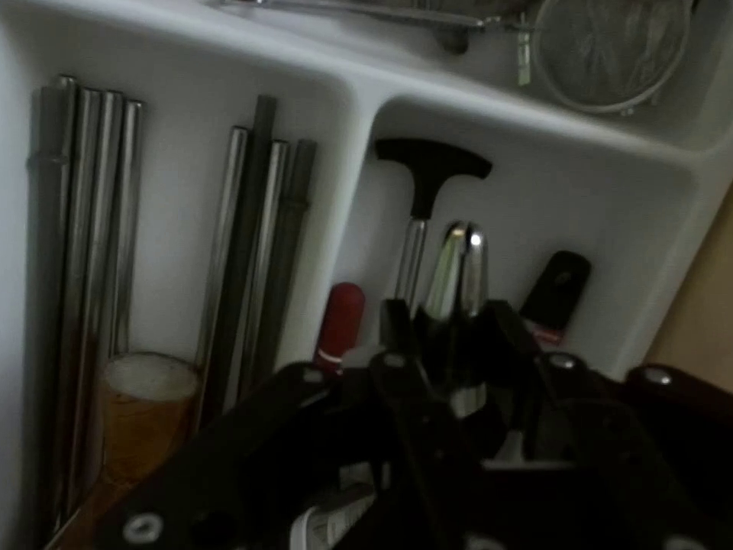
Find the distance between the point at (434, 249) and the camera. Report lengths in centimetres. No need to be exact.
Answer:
about 23cm
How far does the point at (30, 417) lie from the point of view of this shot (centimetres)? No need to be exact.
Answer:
about 24cm
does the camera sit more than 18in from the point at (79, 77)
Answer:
nope
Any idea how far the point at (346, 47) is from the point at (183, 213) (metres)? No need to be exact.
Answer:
about 0.09m
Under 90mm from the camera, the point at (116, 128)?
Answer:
nope
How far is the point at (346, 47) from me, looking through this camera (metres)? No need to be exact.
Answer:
about 0.20m
